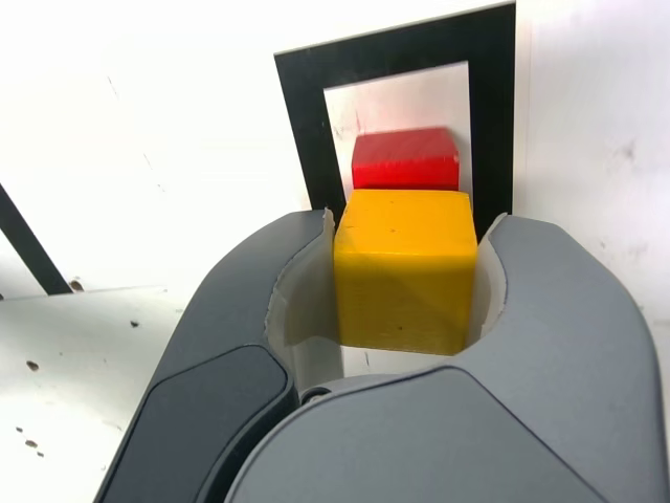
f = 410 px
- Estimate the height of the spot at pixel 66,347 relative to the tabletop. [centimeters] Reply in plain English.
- Its height is 0.0 cm.
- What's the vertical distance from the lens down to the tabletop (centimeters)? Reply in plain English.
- It's 18.8 cm up.
